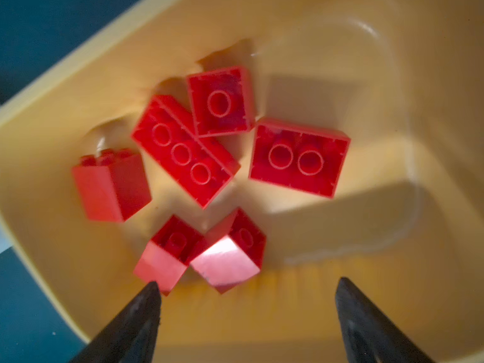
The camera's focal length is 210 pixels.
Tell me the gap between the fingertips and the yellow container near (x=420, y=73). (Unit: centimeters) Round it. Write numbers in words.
thirteen centimetres
